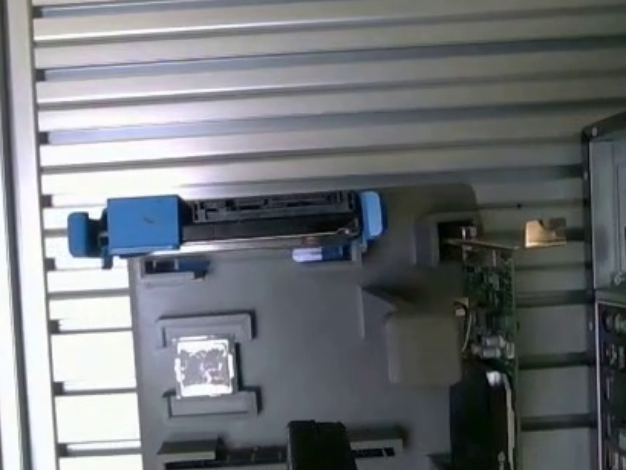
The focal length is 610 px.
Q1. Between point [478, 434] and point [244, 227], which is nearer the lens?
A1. point [244, 227]

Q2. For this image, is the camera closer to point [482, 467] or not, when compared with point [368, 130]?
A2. yes

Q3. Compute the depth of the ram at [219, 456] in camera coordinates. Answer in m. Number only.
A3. 0.359

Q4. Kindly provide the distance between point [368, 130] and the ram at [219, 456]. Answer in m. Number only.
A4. 0.220

